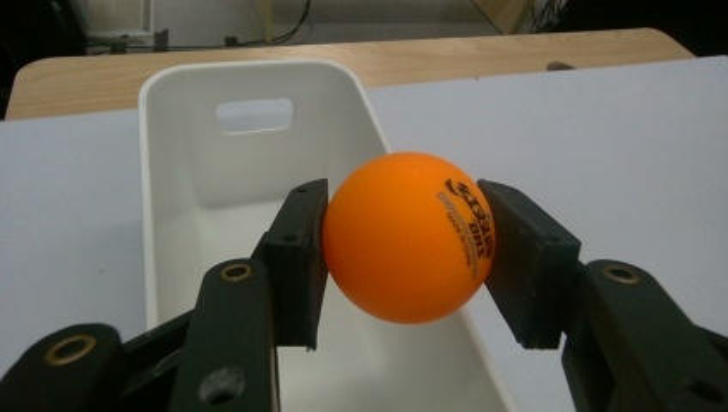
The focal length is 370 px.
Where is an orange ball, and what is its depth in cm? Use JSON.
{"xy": [407, 220], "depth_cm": 8.1}
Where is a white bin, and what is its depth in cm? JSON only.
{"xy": [246, 146], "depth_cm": 21.9}
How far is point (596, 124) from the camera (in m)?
0.365
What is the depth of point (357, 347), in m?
0.206
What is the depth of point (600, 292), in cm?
6.6
